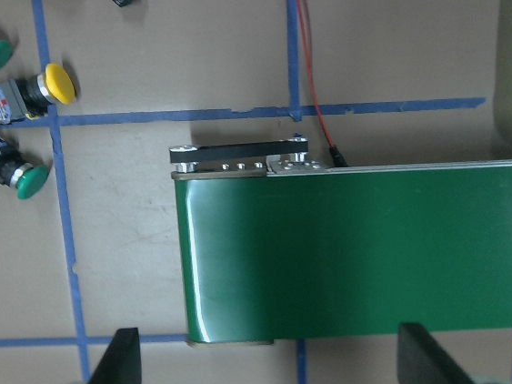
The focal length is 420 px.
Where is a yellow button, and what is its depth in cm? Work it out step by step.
Location: (57, 81)
Edge pixels: (47, 66), (70, 101)
Apparent span = √((70 - 47)² + (101 - 66)²) = 42 px
Actual span ≈ 3.7 cm
Distance = focal length · actual span / apparent span = 420 · 3.7 / 42 = 37.0 cm
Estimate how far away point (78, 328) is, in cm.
46.3
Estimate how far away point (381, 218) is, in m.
0.36
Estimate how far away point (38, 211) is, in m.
0.44
